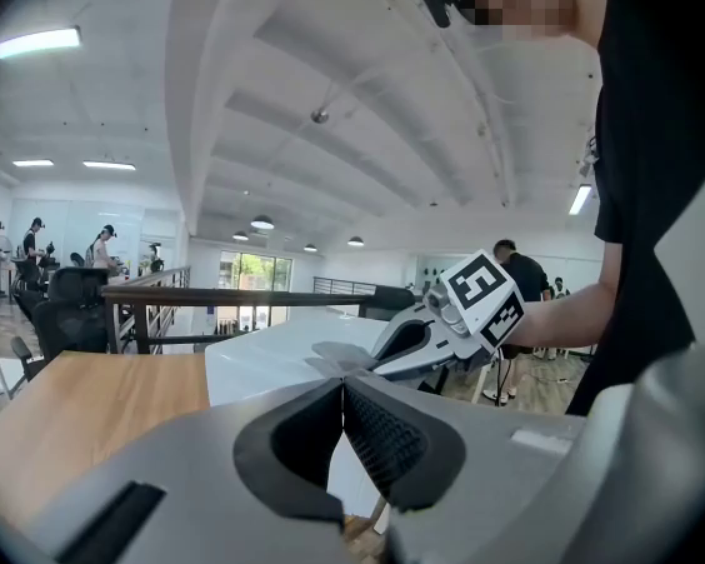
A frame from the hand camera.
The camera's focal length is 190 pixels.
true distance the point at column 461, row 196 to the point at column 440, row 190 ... 0.63m
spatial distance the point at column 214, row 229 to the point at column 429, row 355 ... 7.28m
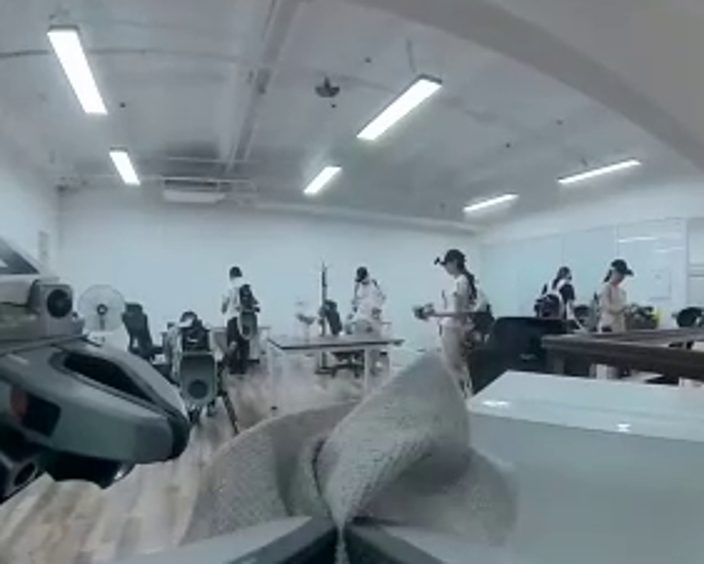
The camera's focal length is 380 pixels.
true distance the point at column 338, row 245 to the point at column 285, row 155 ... 1.67m
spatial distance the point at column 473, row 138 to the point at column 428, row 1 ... 4.66m
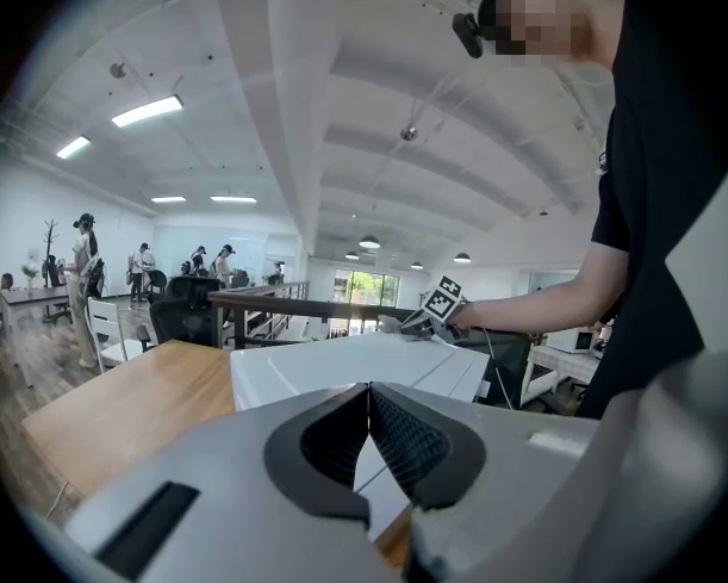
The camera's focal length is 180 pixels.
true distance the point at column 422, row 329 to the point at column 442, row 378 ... 0.20m
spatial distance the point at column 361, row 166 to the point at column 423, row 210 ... 2.14m
